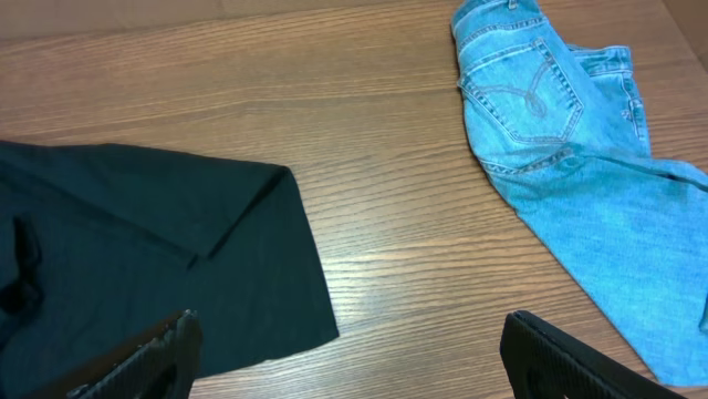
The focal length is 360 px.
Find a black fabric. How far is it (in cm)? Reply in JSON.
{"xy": [170, 228], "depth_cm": 41.0}
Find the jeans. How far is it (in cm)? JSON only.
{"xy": [611, 204], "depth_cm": 40.3}
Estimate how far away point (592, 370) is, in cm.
6.2
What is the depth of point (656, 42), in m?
0.522
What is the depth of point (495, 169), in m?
0.421
